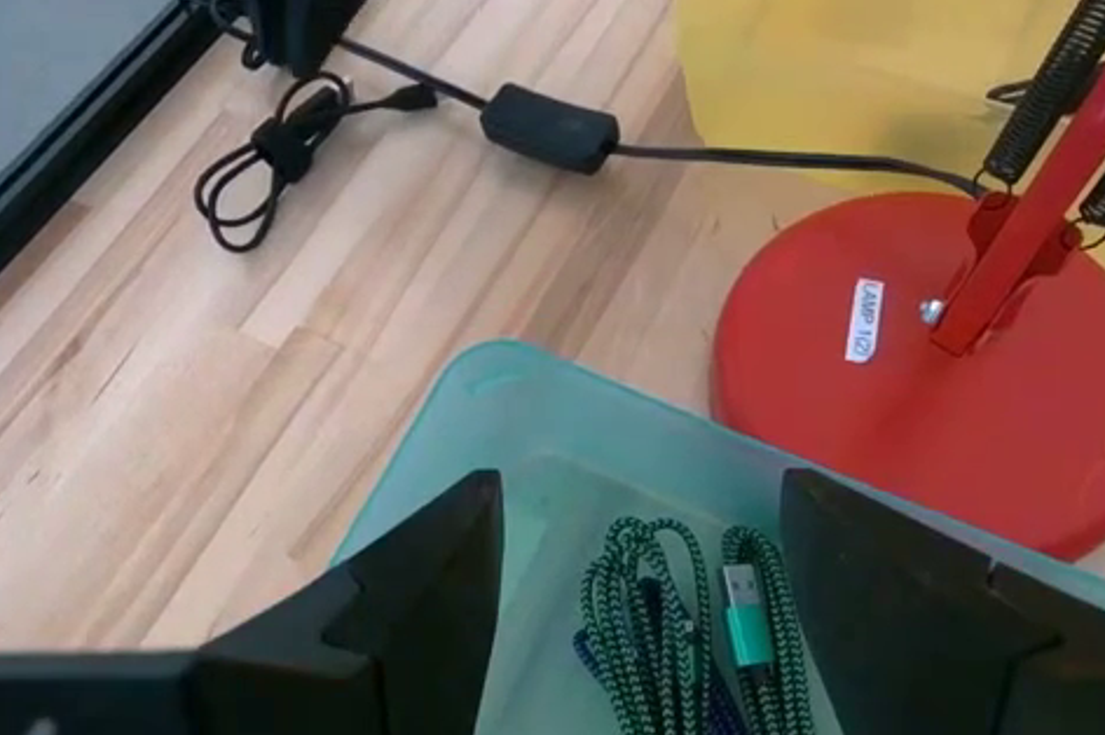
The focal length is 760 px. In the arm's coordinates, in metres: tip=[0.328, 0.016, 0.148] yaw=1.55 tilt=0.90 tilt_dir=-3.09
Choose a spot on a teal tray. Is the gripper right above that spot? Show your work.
Teal tray: pixel (504, 382)
Going straight down, the gripper lands at: (655, 674)
Error right in the image ≈ -0.044 m
Error up in the image ≈ 0.084 m
Image right, in the arm's axes = (cos(yaw), sin(yaw)) = (cos(1.55), sin(1.55)) = (0.021, 1.000)
Image up, in the arm's axes = (-sin(yaw), cos(yaw)) = (-1.000, 0.021)
Move = error right × image right + error up × image up = -0.044 × (0.021, 1.000) + 0.084 × (-1.000, 0.021) = (-0.085, -0.042) m
Goal = tip + move = (0.328, 0.016) + (-0.085, -0.042) = (0.243, -0.026) m
Length of the move = √((-0.085)² + (-0.042)²) = 0.095 m
Lined up (within 0.02 m)? 0.095 ≥ 0.02, so no
